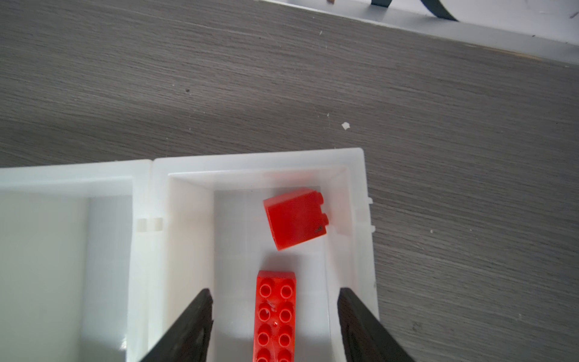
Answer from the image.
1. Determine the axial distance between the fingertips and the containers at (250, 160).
It's 4.6 centimetres.
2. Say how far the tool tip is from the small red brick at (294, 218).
About 6.5 centimetres.
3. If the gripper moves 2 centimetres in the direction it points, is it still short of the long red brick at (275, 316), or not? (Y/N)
Y
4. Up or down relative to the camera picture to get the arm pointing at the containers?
Go up to aim at the containers.
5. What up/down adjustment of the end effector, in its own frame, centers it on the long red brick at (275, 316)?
Shift 6.7 centimetres down.
